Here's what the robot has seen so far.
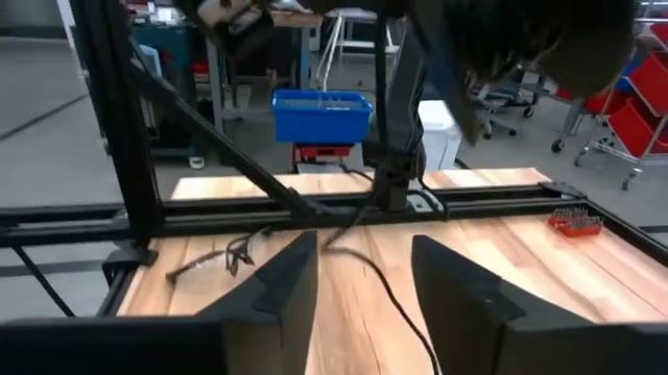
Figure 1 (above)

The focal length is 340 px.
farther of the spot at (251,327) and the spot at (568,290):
the spot at (568,290)
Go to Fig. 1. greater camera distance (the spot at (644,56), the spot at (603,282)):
the spot at (644,56)
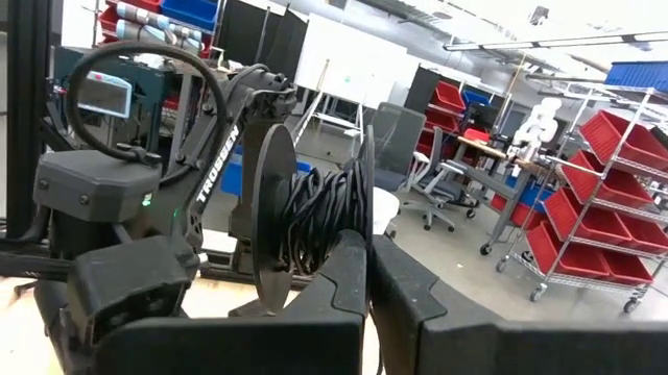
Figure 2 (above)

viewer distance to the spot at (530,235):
2946 millimetres
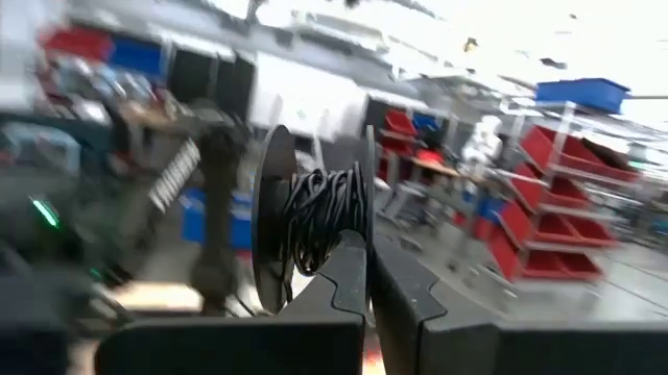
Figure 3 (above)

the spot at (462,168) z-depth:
3359 millimetres
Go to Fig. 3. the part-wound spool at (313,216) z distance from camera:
121 millimetres
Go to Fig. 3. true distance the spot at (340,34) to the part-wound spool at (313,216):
5091 millimetres
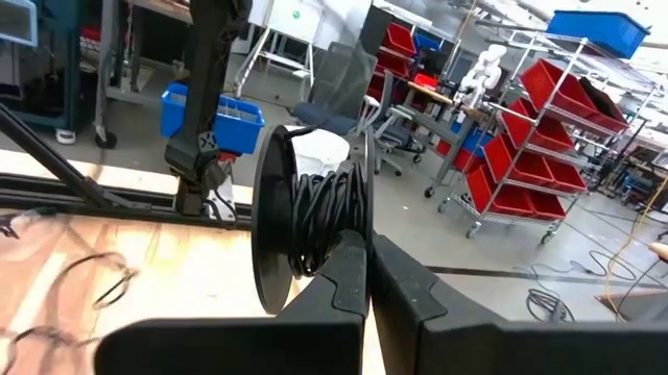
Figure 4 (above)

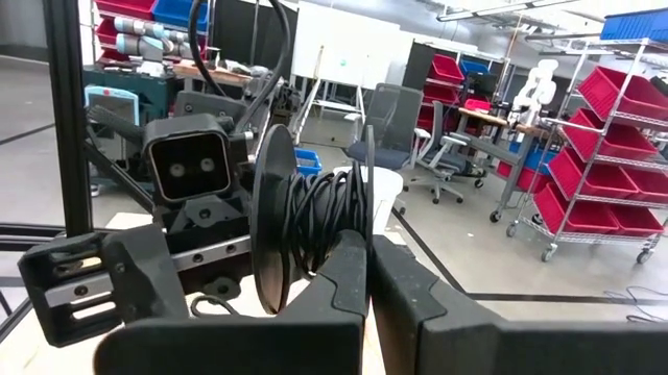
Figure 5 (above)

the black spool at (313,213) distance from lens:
132 millimetres
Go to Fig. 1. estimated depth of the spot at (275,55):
2989 millimetres
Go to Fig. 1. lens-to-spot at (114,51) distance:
351 millimetres
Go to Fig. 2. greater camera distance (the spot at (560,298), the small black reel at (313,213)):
the spot at (560,298)
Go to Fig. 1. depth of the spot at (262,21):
187 millimetres
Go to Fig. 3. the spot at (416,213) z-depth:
3788 millimetres
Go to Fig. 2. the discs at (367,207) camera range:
108 millimetres
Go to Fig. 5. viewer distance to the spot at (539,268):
2622 millimetres
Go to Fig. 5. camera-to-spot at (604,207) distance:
2853 millimetres
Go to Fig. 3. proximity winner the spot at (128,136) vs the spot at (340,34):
the spot at (128,136)
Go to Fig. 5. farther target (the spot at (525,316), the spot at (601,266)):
the spot at (601,266)
